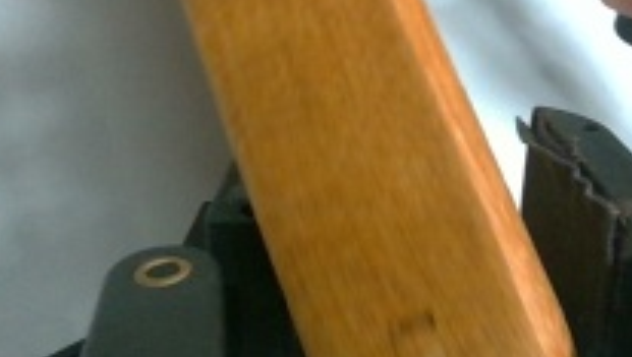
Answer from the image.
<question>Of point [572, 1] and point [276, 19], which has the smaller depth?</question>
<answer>Point [276, 19].</answer>
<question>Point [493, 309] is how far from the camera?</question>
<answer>7.1 centimeters.</answer>
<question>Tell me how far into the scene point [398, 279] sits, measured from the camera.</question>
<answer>7.4 centimeters.</answer>
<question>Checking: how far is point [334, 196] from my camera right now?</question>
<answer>7.6 centimeters.</answer>
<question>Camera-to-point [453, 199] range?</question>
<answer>7.4 centimeters.</answer>
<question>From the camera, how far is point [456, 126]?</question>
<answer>7.6 centimeters.</answer>
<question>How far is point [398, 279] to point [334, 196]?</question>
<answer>1.2 centimeters.</answer>
